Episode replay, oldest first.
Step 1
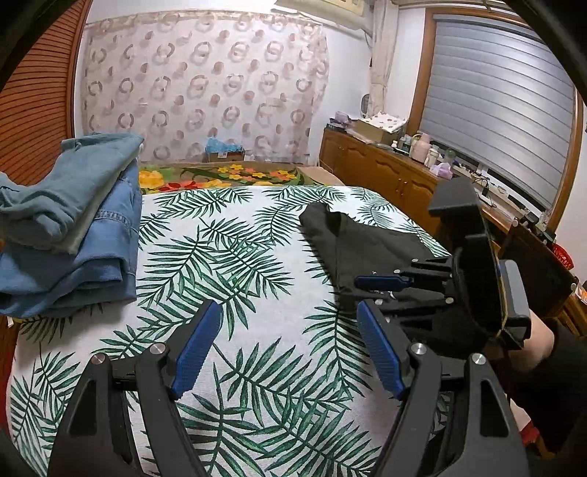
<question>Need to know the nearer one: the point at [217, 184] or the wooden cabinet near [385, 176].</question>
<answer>the point at [217, 184]</answer>
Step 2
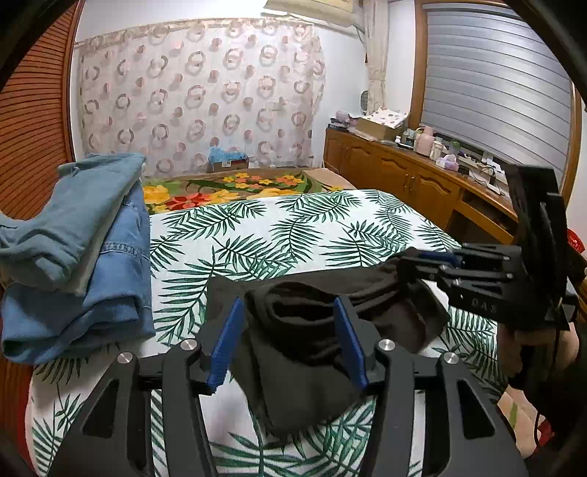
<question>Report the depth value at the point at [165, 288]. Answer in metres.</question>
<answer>0.22 metres</answer>
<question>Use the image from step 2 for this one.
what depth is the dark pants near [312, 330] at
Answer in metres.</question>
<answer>0.15 metres</answer>
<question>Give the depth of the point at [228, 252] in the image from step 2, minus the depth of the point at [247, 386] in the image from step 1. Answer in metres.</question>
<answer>0.13 metres</answer>
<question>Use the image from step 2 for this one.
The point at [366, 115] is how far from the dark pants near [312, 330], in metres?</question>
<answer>2.21 metres</answer>
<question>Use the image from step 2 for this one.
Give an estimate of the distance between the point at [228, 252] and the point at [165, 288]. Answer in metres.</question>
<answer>0.09 metres</answer>
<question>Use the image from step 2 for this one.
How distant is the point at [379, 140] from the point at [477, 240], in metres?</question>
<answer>1.04 metres</answer>
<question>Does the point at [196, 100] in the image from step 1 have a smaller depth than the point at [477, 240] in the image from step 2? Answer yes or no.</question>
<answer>no</answer>
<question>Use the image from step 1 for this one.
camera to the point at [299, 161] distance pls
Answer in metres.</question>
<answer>2.11 metres</answer>
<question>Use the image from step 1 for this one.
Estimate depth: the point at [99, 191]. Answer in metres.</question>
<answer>0.15 metres</answer>
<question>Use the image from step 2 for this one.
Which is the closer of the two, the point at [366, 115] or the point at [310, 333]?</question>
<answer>the point at [310, 333]</answer>
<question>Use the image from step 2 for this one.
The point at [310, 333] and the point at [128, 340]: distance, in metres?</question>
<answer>0.17 metres</answer>
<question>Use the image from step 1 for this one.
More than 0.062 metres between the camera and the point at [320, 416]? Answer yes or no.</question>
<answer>yes</answer>
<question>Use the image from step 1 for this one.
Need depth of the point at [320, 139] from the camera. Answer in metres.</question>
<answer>2.06 metres</answer>
